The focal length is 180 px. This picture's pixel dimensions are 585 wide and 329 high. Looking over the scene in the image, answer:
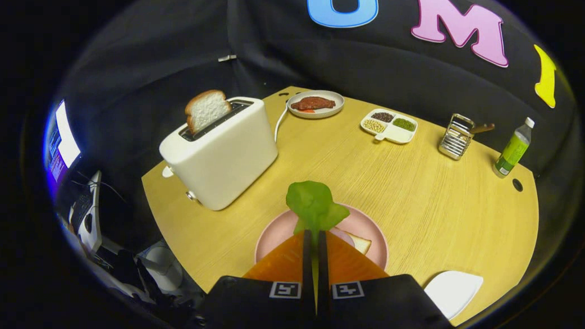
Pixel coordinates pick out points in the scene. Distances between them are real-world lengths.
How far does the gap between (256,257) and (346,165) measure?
273 mm

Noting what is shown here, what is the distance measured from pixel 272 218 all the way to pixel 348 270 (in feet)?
0.792

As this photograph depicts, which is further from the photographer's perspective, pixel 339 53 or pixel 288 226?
pixel 339 53

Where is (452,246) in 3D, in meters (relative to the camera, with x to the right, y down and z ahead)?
(0.268, 0.169, 0.196)

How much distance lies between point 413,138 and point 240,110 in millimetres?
434

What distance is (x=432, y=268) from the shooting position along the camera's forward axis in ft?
0.597

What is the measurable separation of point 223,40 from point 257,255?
108.9 cm

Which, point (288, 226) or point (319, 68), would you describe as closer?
point (288, 226)

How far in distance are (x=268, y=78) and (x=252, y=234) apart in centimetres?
90.1

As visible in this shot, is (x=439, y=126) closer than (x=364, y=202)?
No

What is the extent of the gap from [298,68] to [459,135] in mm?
716

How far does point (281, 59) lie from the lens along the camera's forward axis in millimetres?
751

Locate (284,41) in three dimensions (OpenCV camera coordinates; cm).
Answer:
(-6.2, -63.6, 66.1)

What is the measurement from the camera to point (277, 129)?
51.8 cm

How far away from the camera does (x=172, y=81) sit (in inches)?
26.12

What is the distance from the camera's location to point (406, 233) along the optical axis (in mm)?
245

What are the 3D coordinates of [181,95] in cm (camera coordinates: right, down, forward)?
(-57.1, -38.1, 73.6)

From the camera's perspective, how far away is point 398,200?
0.297m

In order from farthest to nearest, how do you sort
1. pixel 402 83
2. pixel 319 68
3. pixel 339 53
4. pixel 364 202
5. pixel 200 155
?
pixel 319 68 → pixel 339 53 → pixel 402 83 → pixel 364 202 → pixel 200 155

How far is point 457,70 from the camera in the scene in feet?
1.031

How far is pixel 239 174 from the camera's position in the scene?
335 mm

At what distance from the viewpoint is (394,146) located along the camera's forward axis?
0.405 meters

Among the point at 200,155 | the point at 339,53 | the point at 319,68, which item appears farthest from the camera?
the point at 319,68
